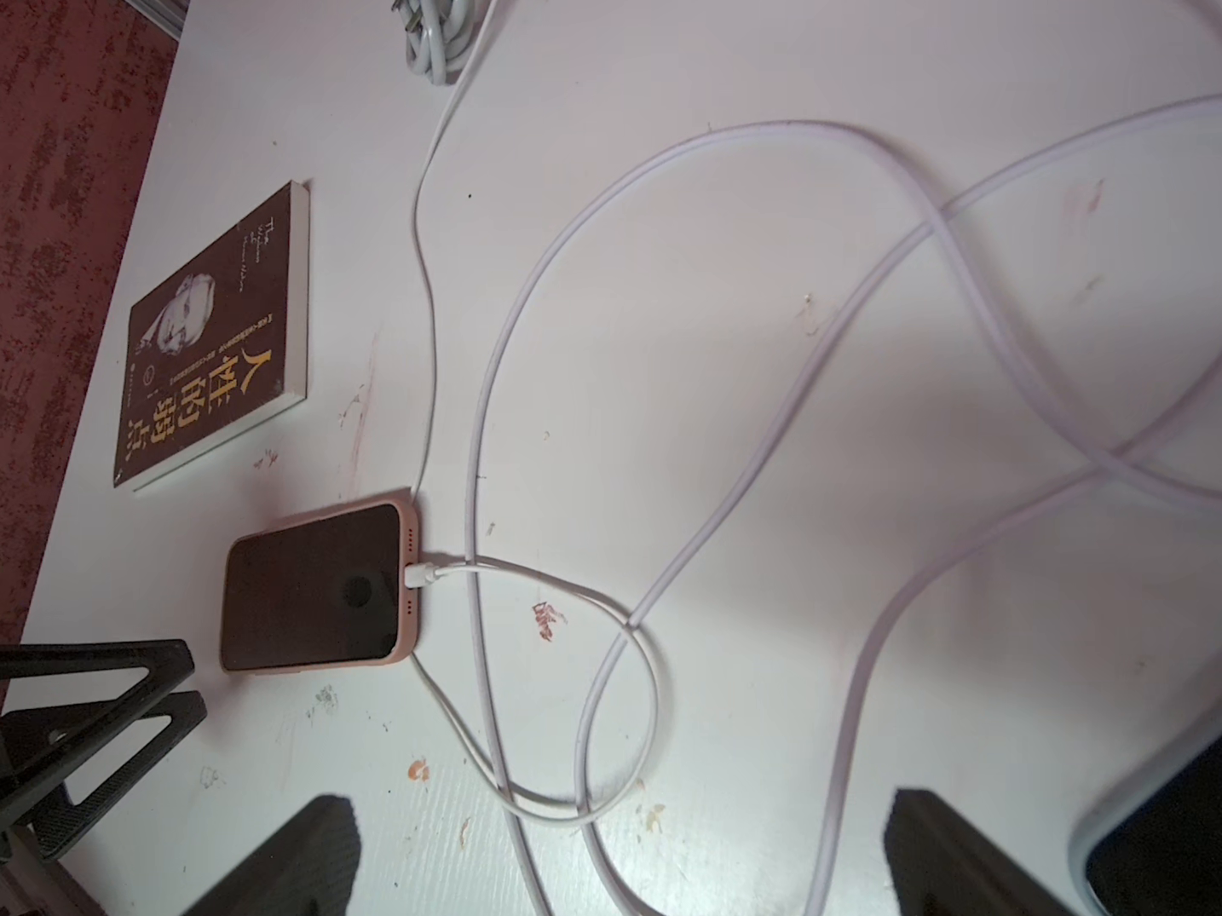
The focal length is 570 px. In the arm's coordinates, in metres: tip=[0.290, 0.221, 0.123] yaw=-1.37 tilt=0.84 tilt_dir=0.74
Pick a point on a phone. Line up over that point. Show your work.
Phone: pixel (319, 590)
Going straight down, the gripper lands at: (785, 741)
Offset right in the picture: about -0.235 m
Offset up in the picture: about 0.054 m
Picture right, in the arm's axes = (cos(yaw), sin(yaw)) = (cos(-1.37), sin(-1.37)) = (0.199, -0.980)
Picture up, in the arm's axes = (-sin(yaw), cos(yaw)) = (0.980, 0.199)
Move = offset right * picture right + offset up * picture up = -0.235 * (0.199, -0.980) + 0.054 * (0.980, 0.199) = (0.006, 0.241) m
Goal = tip + move = (0.290, 0.221) + (0.006, 0.241) = (0.296, 0.462) m
Length of the move = sqrt(0.006^2 + 0.241^2) = 0.241 m
Lined up before moving (within 0.02 m)? 0.241 >= 0.02, so no
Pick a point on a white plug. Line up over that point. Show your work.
White plug: pixel (423, 572)
Going straight down, the gripper lands at: (785, 741)
Offset right in the picture: about -0.161 m
Offset up in the picture: about 0.059 m
Picture right, in the arm's axes = (cos(yaw), sin(yaw)) = (cos(-1.37), sin(-1.37)) = (0.199, -0.980)
Picture up, in the arm's axes = (-sin(yaw), cos(yaw)) = (0.980, 0.199)
Move = offset right * picture right + offset up * picture up = -0.161 * (0.199, -0.980) + 0.059 * (0.980, 0.199) = (0.026, 0.170) m
Goal = tip + move = (0.290, 0.221) + (0.026, 0.170) = (0.316, 0.391) m
Length of the move = sqrt(0.026^2 + 0.170^2) = 0.172 m
Lined up before moving (within 0.02 m)? 0.172 >= 0.02, so no
